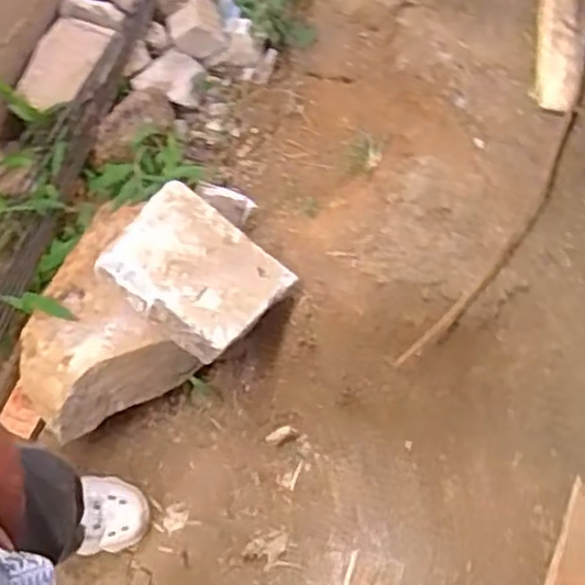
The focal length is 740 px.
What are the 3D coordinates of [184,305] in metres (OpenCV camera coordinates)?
(-0.164, 0.018, 1.125)

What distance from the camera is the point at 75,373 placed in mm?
1147

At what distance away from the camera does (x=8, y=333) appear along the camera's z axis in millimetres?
1304

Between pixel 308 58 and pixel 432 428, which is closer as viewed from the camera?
pixel 432 428

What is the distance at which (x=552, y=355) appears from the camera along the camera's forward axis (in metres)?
1.294

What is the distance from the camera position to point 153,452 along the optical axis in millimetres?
1298

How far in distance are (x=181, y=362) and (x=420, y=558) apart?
1.647 ft

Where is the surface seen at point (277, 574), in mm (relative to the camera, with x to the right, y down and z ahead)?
(-24, 445, 1230)

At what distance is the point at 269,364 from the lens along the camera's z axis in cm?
128.6

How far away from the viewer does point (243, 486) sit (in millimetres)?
1278

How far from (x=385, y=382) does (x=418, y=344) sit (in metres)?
0.085

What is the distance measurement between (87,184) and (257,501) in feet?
2.120

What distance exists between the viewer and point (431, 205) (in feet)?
4.156

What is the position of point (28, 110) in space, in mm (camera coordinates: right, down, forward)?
(-486, -334, 1323)

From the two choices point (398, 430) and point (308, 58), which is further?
point (308, 58)

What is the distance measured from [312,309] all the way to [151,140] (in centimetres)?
44.1

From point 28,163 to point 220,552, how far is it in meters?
0.772

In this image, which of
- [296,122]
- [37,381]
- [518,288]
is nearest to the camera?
[37,381]

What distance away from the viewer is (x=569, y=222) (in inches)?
53.33

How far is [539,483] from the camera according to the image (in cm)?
127.4

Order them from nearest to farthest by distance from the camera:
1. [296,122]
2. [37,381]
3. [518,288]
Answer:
1. [37,381]
2. [518,288]
3. [296,122]

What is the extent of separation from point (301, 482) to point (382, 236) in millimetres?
434

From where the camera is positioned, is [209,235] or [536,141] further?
[536,141]
